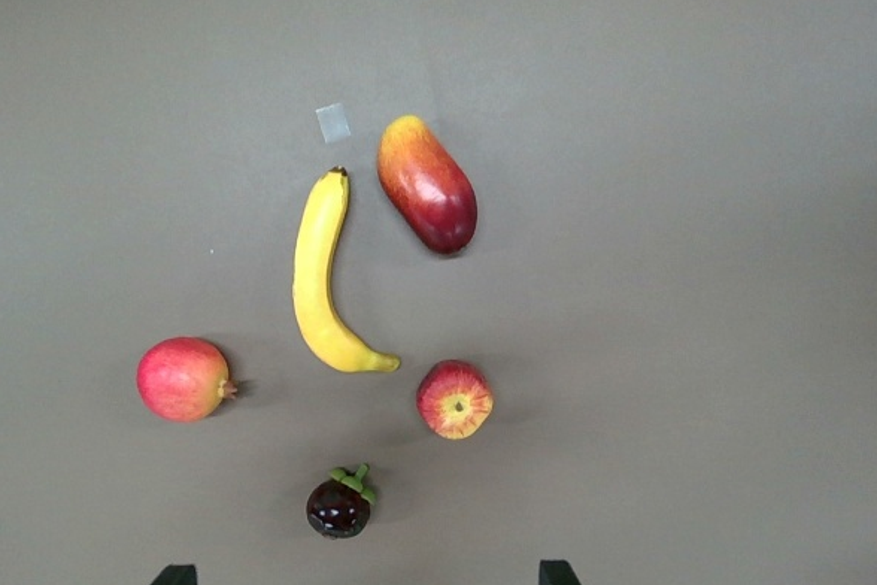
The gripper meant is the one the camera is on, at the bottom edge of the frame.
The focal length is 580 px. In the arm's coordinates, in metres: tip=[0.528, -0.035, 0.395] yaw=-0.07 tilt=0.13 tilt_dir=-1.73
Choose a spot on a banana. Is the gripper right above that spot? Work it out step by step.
Banana: pixel (333, 342)
Going straight down, the gripper lands at: (402, 330)
Error right in the image ≈ -0.063 m
Error up in the image ≈ -0.004 m
Image right, in the arm's axes = (cos(yaw), sin(yaw)) = (cos(-0.07), sin(-0.07)) = (0.998, -0.070)
Image up, in the arm's axes = (-sin(yaw), cos(yaw)) = (0.070, 0.998)
Move = error right × image right + error up × image up = -0.063 × (0.998, -0.070) + (-0.004) × (0.070, 0.998) = (-0.063, 0.000) m
Target = tip + move = (0.528, -0.035) + (-0.063, 0.000) = (0.465, -0.035) m
Distance to move = √((-0.063)² + 0.000²) = 0.063 m
Lined up (within 0.02 m)? 0.063 ≥ 0.02, so no
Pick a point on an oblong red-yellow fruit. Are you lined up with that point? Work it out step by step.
Oblong red-yellow fruit: pixel (422, 179)
Going straight down, the gripper lands at: (402, 330)
Error right in the image ≈ 0.021 m
Error up in the image ≈ 0.135 m
Image right, in the arm's axes = (cos(yaw), sin(yaw)) = (cos(-0.07), sin(-0.07)) = (0.998, -0.070)
Image up, in the arm's axes = (-sin(yaw), cos(yaw)) = (0.070, 0.998)
Move = error right × image right + error up × image up = 0.021 × (0.998, -0.070) + 0.135 × (0.070, 0.998) = (0.030, 0.133) m
Target = tip + move = (0.528, -0.035) + (0.030, 0.133) = (0.558, 0.098) m
Distance to move = √(0.030² + 0.133²) = 0.136 m
Lined up (within 0.02 m)? 0.136 ≥ 0.02, so no
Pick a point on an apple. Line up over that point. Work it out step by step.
Apple: pixel (455, 399)
Going straight down, the gripper lands at: (402, 330)
Error right in the image ≈ 0.046 m
Error up in the image ≈ -0.052 m
Image right, in the arm's axes = (cos(yaw), sin(yaw)) = (cos(-0.07), sin(-0.07)) = (0.998, -0.070)
Image up, in the arm's axes = (-sin(yaw), cos(yaw)) = (0.070, 0.998)
Move = error right × image right + error up × image up = 0.046 × (0.998, -0.070) + (-0.052) × (0.070, 0.998) = (0.042, -0.055) m
Target = tip + move = (0.528, -0.035) + (0.042, -0.055) = (0.570, -0.090) m
Distance to move = √(0.042² + (-0.055)²) = 0.069 m
Already lined up (within 0.02 m)? 0.069 ≥ 0.02, so no
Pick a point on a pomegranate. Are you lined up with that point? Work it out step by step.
Pomegranate: pixel (184, 381)
Going straight down, the gripper lands at: (402, 330)
Error right in the image ≈ -0.188 m
Error up in the image ≈ -0.028 m
Image right, in the arm's axes = (cos(yaw), sin(yaw)) = (cos(-0.07), sin(-0.07)) = (0.998, -0.070)
Image up, in the arm's axes = (-sin(yaw), cos(yaw)) = (0.070, 0.998)
Move = error right × image right + error up × image up = -0.188 × (0.998, -0.070) + (-0.028) × (0.070, 0.998) = (-0.190, -0.015) m
Target = tip + move = (0.528, -0.035) + (-0.190, -0.015) = (0.338, -0.050) m
Distance to move = √((-0.190)² + (-0.015)²) = 0.191 m
Lined up (within 0.02 m)? 0.191 ≥ 0.02, so no
